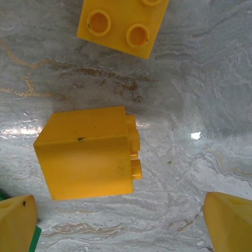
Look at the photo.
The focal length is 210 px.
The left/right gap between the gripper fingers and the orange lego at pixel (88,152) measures 1.3 cm left.
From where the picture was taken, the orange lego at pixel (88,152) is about 8.3 cm away.
